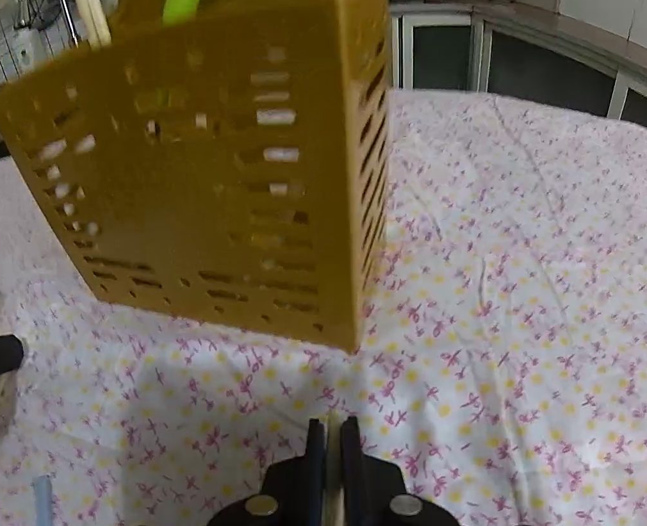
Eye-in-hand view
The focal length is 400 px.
1. In this picture, how far from the camera is point x=138, y=152?
5 inches
2. Checking: how far is point x=138, y=152 from point x=403, y=203?
6 inches
3. Farther one, point x=52, y=250 or point x=254, y=9?
point x=52, y=250
4. Between point x=52, y=250 and point x=587, y=401, what's the distance?
13 inches
5. Please tell me whether point x=169, y=391 or point x=403, y=203 is farther from the camera.
point x=403, y=203
6. Quick one: depth of point x=405, y=407?
5 inches
7. Give an estimate of the distance between point x=254, y=9 and point x=405, y=407.
5 inches
8. Depth of point x=587, y=401 from the viewer?
5 inches
